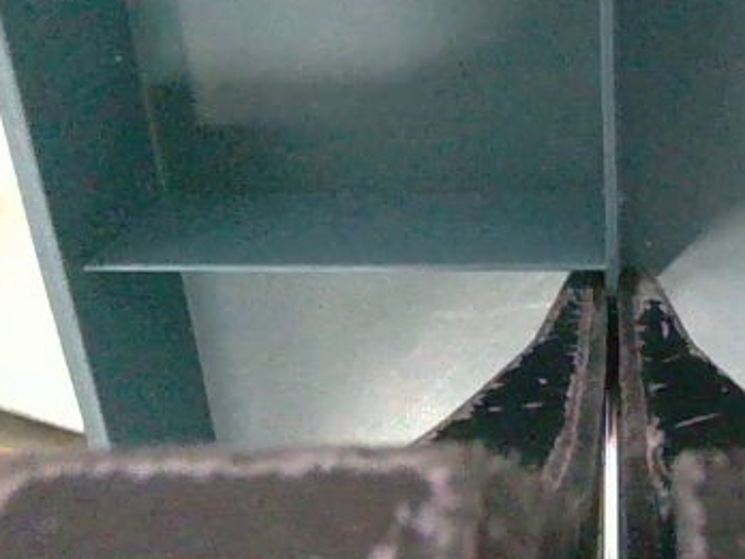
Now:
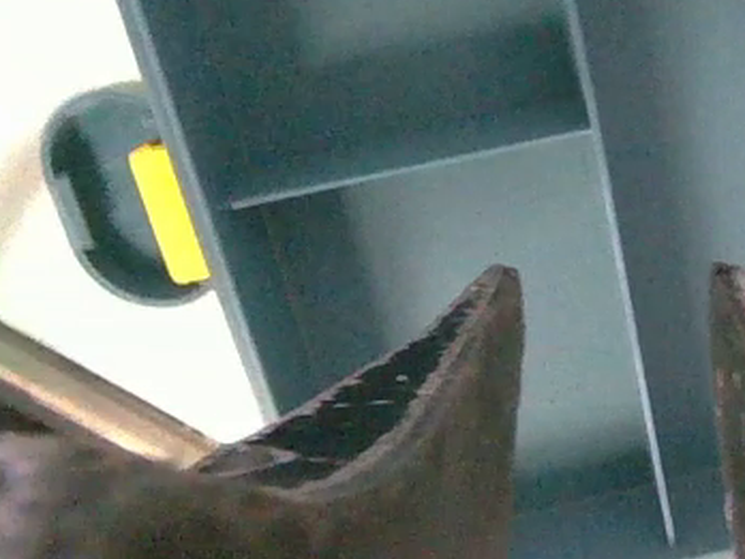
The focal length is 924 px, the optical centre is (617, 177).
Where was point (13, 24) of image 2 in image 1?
out of view
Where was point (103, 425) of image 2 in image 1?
hidden
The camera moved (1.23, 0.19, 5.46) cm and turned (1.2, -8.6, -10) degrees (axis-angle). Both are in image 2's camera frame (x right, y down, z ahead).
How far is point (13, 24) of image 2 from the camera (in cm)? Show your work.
Match in image 1: out of view, so can't triangulate
Depth by eye ≈ 27.9 cm
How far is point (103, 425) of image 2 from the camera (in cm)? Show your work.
Match in image 1: hidden, so can't triangulate
Depth by eye ≈ 32.1 cm
